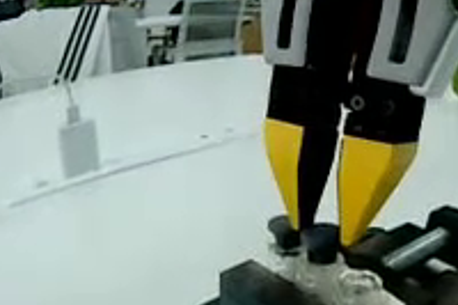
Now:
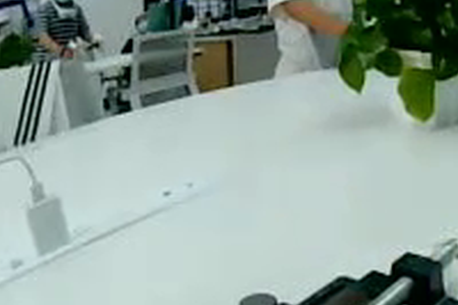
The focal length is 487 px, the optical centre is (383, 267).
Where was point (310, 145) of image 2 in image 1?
hidden
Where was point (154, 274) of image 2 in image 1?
[181, 205]
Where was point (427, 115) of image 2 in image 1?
out of view
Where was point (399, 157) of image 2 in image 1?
[442, 130]
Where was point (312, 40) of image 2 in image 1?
hidden
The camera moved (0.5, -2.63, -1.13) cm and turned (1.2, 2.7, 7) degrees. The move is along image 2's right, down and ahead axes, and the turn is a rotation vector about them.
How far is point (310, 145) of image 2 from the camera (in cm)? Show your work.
In image 1: hidden, so can't triangulate
Estimated depth ≈ 69.2 cm
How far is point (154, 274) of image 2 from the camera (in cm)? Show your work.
In image 1: (181, 205)
Lens distortion: too large to triangulate
Estimated depth ≈ 36.6 cm
